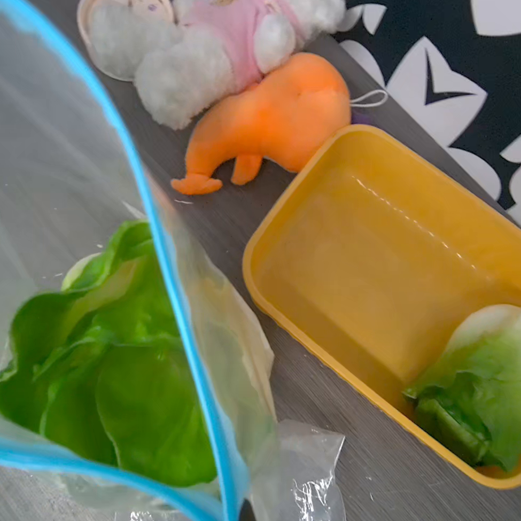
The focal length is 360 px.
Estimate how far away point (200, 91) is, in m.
0.364
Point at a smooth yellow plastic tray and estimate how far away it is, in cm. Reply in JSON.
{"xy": [378, 253], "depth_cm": 44.6}
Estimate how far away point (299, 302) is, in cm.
42.7
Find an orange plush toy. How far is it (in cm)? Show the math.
Pixel: (274, 122)
Opposite edges: (174, 188), (344, 83)
Apparent size = √((344 − 174)² + (188 − 83)²) = 200 px
Actual size ≈ 21.8 cm
Distance from the camera = focal length × actual size ÷ apparent size = 360 × 21.8 ÷ 200 = 39.2 cm
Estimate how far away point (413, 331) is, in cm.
42.6
